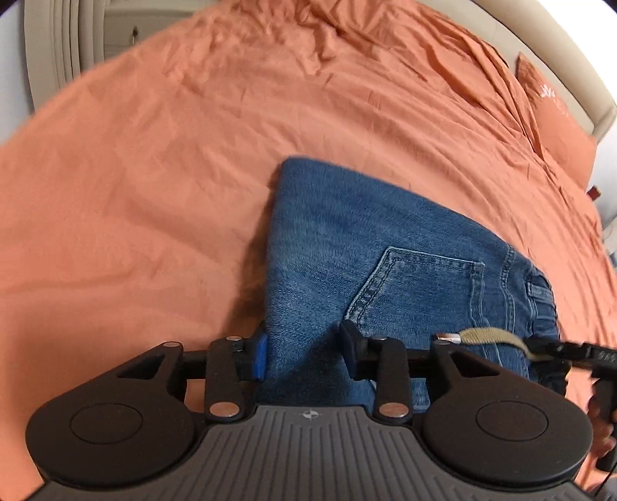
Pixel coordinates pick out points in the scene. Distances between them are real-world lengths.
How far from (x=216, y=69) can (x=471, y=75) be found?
0.714 meters

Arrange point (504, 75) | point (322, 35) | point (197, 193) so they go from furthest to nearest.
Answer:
1. point (504, 75)
2. point (322, 35)
3. point (197, 193)

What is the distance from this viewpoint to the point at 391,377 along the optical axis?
77mm

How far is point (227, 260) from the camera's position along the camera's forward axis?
0.630ft

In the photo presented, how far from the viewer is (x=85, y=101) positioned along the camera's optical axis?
0.706 feet

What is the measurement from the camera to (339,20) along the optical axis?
20.65 inches

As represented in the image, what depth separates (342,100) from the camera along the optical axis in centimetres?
32.8

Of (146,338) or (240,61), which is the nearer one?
(146,338)

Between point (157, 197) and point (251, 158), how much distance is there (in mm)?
87

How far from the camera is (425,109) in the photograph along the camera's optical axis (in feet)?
1.485

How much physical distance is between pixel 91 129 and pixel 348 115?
0.957ft

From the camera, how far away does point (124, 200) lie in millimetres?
195

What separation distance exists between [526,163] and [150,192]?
82.8 cm

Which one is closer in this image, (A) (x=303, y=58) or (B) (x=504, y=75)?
(A) (x=303, y=58)

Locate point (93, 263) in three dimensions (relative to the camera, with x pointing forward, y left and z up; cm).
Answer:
(16.8, 15.1, -0.2)

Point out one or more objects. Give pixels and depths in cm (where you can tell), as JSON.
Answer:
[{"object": "jeans", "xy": [370, 246], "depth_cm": 20.0}, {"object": "beige headboard", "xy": [540, 50]}, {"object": "orange bed sheet", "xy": [154, 162], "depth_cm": 21.6}]

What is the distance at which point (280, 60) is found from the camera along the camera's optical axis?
0.364 metres

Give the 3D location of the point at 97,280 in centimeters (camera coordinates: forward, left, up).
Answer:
(16.3, 14.3, -1.4)
